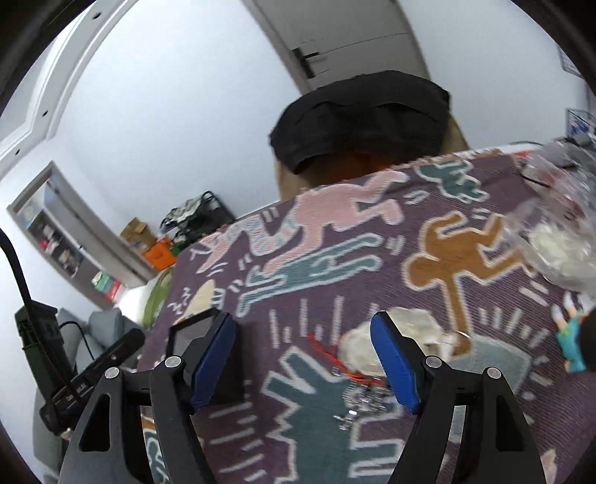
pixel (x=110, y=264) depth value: 226.4 cm
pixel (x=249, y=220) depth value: 46.4 cm
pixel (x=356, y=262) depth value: 29.8 cm
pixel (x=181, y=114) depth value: 129.0 cm
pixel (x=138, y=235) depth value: 203.6 cm
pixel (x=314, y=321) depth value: 27.0 cm
